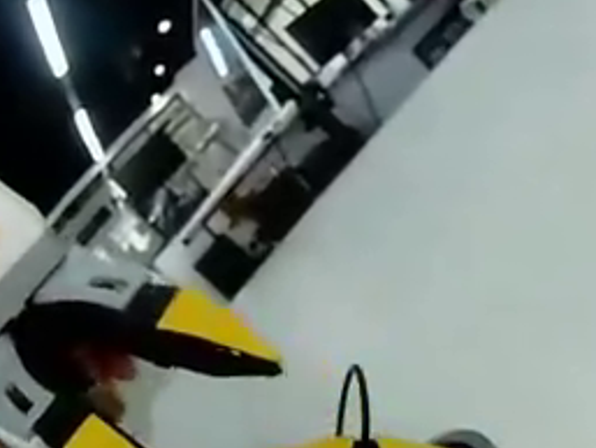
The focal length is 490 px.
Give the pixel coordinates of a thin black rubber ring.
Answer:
(353, 400)

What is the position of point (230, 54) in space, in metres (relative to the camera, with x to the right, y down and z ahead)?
(-0.110, -0.263, 0.733)

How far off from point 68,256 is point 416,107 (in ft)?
1.726

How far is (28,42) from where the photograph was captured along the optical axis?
2.804 metres

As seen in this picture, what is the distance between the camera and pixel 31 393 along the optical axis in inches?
6.47

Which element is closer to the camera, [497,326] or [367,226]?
[497,326]

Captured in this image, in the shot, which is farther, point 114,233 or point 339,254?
point 114,233

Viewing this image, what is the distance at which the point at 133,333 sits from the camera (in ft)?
0.618

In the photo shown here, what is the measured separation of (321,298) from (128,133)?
464.9 cm

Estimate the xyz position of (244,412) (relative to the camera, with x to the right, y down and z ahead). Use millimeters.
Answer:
(-42, 137, 341)

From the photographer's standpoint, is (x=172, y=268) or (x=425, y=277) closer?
(x=425, y=277)

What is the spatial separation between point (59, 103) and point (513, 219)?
4.103m

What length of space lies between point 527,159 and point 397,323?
136 millimetres

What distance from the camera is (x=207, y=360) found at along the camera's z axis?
17.9 centimetres

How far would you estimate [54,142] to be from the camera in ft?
13.100

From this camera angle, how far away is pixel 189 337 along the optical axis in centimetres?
17.6

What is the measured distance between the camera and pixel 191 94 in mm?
4577

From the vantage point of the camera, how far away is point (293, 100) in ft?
2.282
